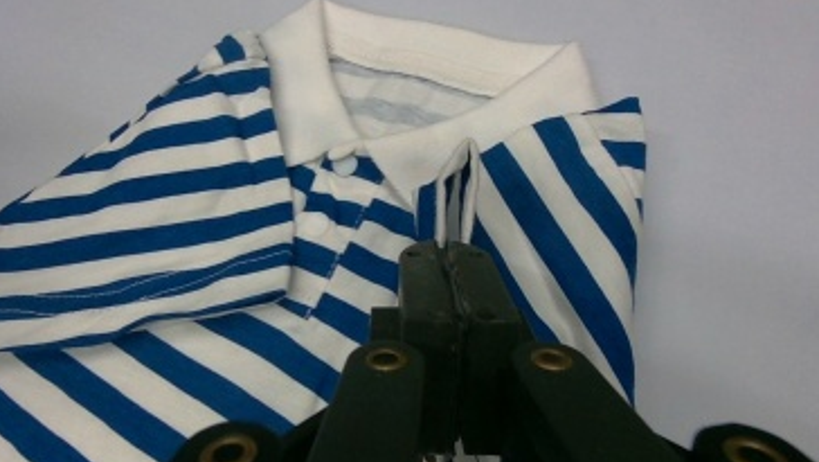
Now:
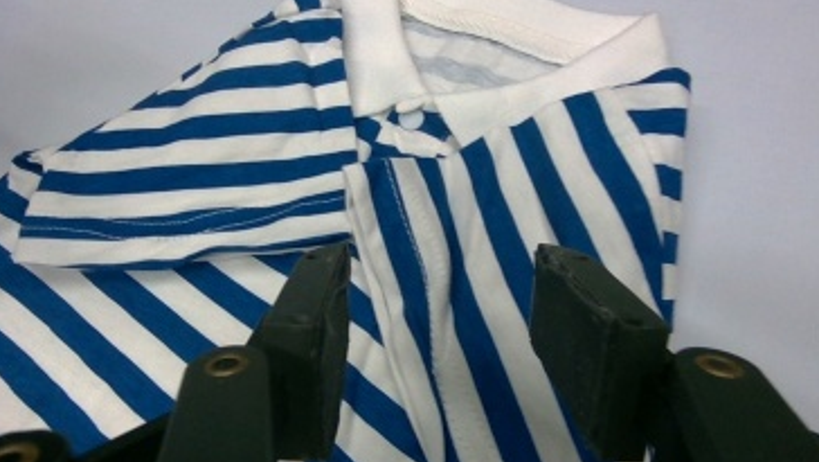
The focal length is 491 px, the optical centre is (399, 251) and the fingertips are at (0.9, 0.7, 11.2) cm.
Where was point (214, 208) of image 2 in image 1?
[149, 274]
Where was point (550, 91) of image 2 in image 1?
[479, 125]
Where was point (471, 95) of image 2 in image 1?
[401, 137]
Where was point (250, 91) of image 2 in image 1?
[180, 149]
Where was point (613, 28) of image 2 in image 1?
[537, 57]
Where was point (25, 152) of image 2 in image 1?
out of view
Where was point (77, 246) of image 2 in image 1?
[5, 328]
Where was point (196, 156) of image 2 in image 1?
[128, 221]
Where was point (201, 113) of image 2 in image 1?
[130, 176]
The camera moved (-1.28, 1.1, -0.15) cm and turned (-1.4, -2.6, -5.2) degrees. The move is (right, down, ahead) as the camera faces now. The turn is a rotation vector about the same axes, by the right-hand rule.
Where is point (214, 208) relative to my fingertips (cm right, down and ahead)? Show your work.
In image 1: (149, 274)
Lens distortion: small
Corrected for the turn = (149, 274) rotated by (1.4, 2.6, 5.2) degrees = (176, 240)
Disparity in x = 176 - 214 = -38 px
Pixels from centre = 176 - 399 = -223 px
Depth = (focal length · move right - pixels from centre · move ahead) / disparity = (491 · (-1.28) - (-223) · (-0.15)) / (-38) = (-628.48 - 33.45) / (-38) = -661.93 / (-38) = 17.4 cm
Right of the camera = (x - centre x) · depth / focal length = (214 - 399) · 17.4 / 491 = -6.6 cm
Down from the camera = (y - centre y) · depth / focal length = (208 - 251) · 17.4 / 491 = -1.5 cm
From the fingertips = (right, down, depth) - fingertips = (-6.6, -1.5, 17.4) - (0.9, 0.7, 11.2) = (-7.5, -2.2, 6.2) cm
Would the fingertips close on that exact spot? no
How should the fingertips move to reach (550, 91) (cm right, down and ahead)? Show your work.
In image 1: (479, 125)
Lens distortion: small
Corrected for the turn = (479, 125) rotated by (1.4, 2.6, 5.2) degrees = (514, 120)
Disparity in x = 514 - 550 = -36 px
Pixels from centre = 514 - 399 = 115 px
Depth = (focal length · move right - pixels from centre · move ahead) / disparity = (491 · (-1.28) - 115 · (-0.15)) / (-36) = (-628.48 - (-17.25)) / (-36) = -611.23 / (-36) = 17.0 cm
Right of the camera = (x - centre x) · depth / focal length = (550 - 399) · 17.0 / 491 = 5.2 cm
Down from the camera = (y - centre y) · depth / focal length = (91 - 251) · 17.0 / 491 = -5.5 cm
From the fingertips = (right, down, depth) - fingertips = (5.2, -5.5, 17.0) - (0.9, 0.7, 11.2) = (4.3, -6.2, 5.8) cm
Would the fingertips close on that exact spot? no
